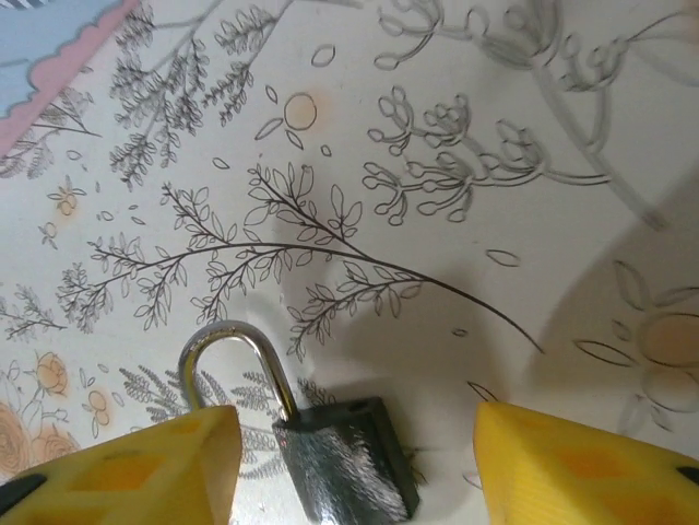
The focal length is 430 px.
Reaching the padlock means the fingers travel 0.3 centimetres to the left, 1.7 centimetres down and 0.4 centimetres forward.
